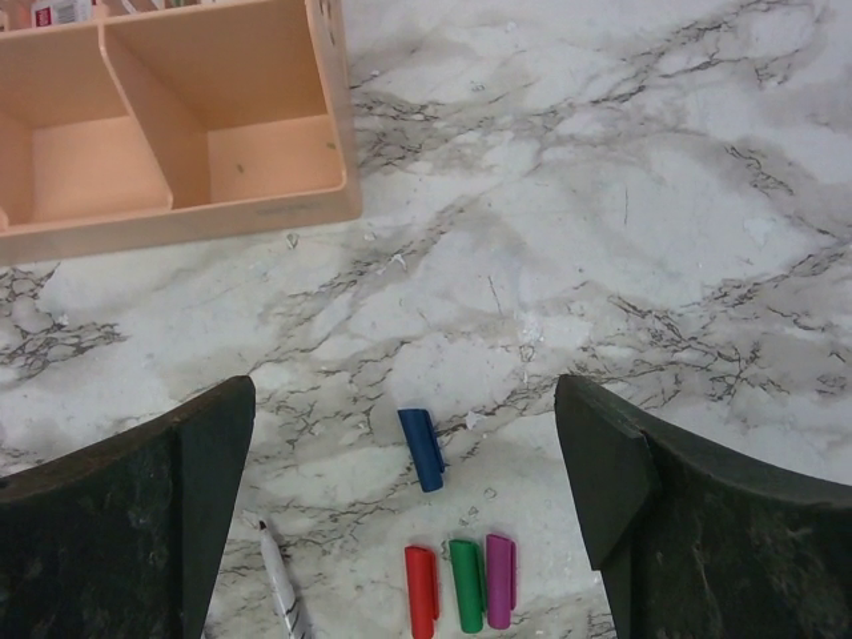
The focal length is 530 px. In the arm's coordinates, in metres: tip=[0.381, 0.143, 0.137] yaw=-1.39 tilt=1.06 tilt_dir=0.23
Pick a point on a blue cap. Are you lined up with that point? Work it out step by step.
Blue cap: pixel (416, 420)
Spot straight below the gripper: (431, 398)
Gap right in the picture ≈ -0.007 m
Gap up in the picture ≈ -0.010 m
Picture right, in the arm's axes = (cos(yaw), sin(yaw)) = (cos(-1.39), sin(-1.39)) = (0.180, -0.984)
Picture up, in the arm's axes = (-sin(yaw), cos(yaw)) = (0.984, 0.180)
Move = gap right × picture right + gap up × picture up = -0.007 × (0.180, -0.984) + (-0.010) × (0.984, 0.180) = (-0.011, 0.005) m
Goal = tip + move = (0.381, 0.143) + (-0.011, 0.005) = (0.370, 0.148) m
Length of the move = √((-0.011)² + 0.005²) = 0.012 m
Lined up (within 0.02 m)? 0.012 < 0.02, so yes
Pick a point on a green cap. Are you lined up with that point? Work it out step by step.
Green cap: pixel (466, 553)
Spot straight below the gripper: (431, 398)
Gap right in the picture ≈ 0.016 m
Gap up in the picture ≈ -0.072 m
Picture right, in the arm's axes = (cos(yaw), sin(yaw)) = (cos(-1.39), sin(-1.39)) = (0.180, -0.984)
Picture up, in the arm's axes = (-sin(yaw), cos(yaw)) = (0.984, 0.180)
Move = gap right × picture right + gap up × picture up = 0.016 × (0.180, -0.984) + (-0.072) × (0.984, 0.180) = (-0.068, -0.029) m
Goal = tip + move = (0.381, 0.143) + (-0.068, -0.029) = (0.313, 0.114) m
Length of the move = √((-0.068)² + (-0.029)²) = 0.074 m
Lined up (within 0.02 m)? 0.074 ≥ 0.02, so no
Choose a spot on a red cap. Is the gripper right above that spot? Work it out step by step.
Red cap: pixel (421, 562)
Spot straight below the gripper: (431, 398)
Gap right in the picture ≈ -0.005 m
Gap up in the picture ≈ -0.077 m
Picture right, in the arm's axes = (cos(yaw), sin(yaw)) = (cos(-1.39), sin(-1.39)) = (0.180, -0.984)
Picture up, in the arm's axes = (-sin(yaw), cos(yaw)) = (0.984, 0.180)
Move = gap right × picture right + gap up × picture up = -0.005 × (0.180, -0.984) + (-0.077) × (0.984, 0.180) = (-0.077, -0.009) m
Goal = tip + move = (0.381, 0.143) + (-0.077, -0.009) = (0.304, 0.134) m
Length of the move = √((-0.077)² + (-0.009)²) = 0.078 m
Lined up (within 0.02 m)? 0.078 ≥ 0.02, so no
